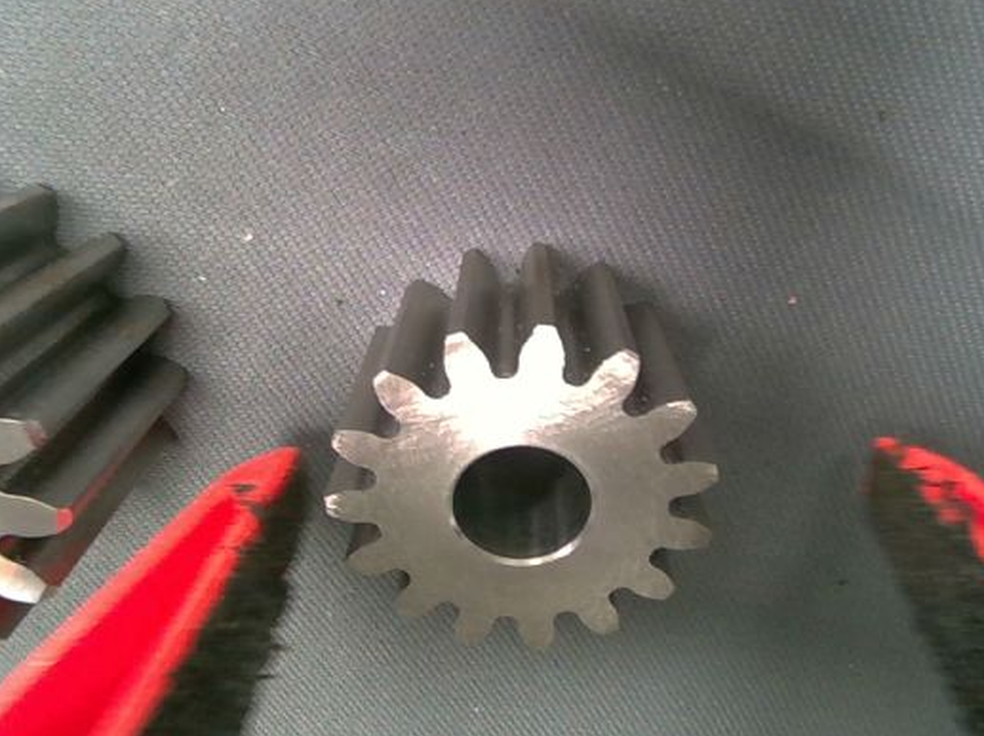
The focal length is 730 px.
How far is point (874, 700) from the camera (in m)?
0.124
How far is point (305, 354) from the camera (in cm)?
9.9
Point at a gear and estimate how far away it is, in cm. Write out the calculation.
Location: (516, 419)
Edges: (351, 522), (680, 382)
Size in pixels = √((680 - 351)² + (522 - 382)²) = 358 px
Physical size ≈ 3.8 cm
Depth = focal length · physical size / size in pixels = 730 · 3.8 / 358 = 7.7 cm
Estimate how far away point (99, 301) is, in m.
0.092
